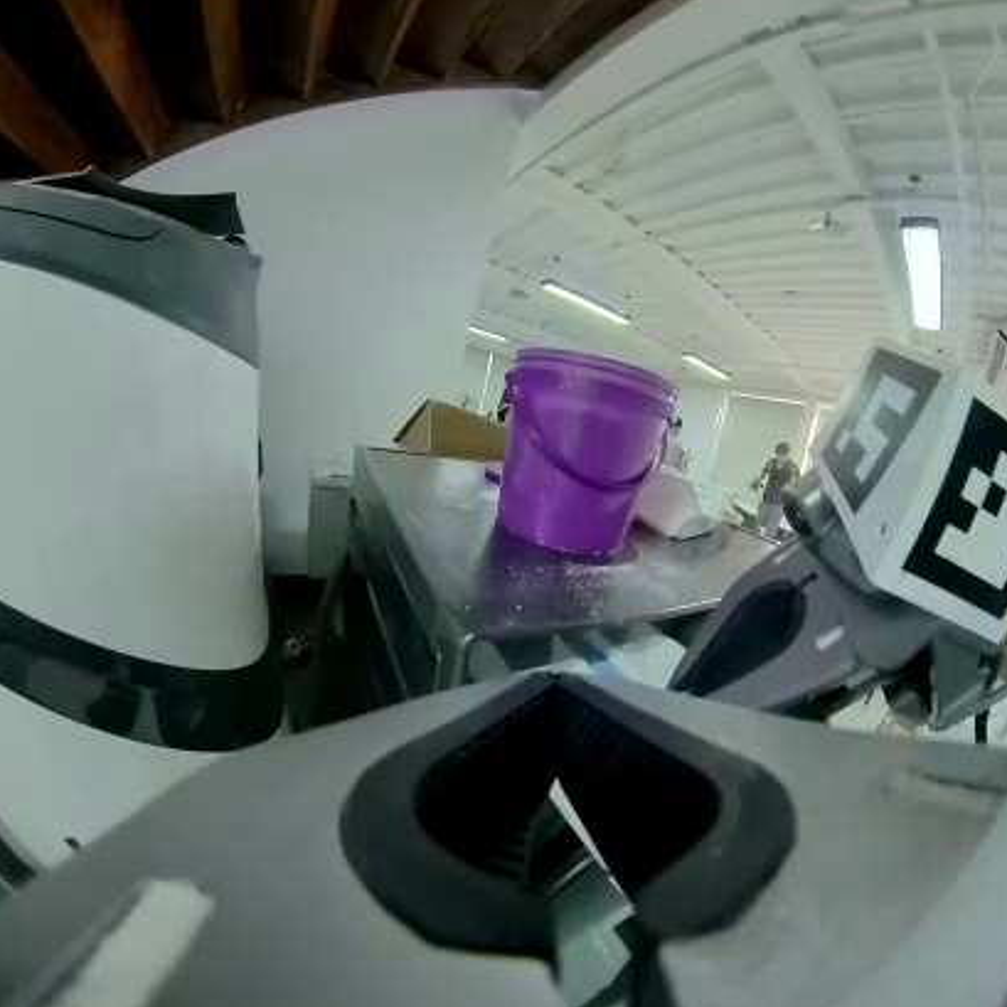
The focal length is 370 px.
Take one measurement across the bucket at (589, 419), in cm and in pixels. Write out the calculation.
Real size ≈ 13.6 cm
Edges: (509, 433), (653, 474)
Apparent size = √((653 - 509)² + (474 - 433)²) = 150 px
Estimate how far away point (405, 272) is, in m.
1.31
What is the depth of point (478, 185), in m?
1.34
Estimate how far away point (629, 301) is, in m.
3.92
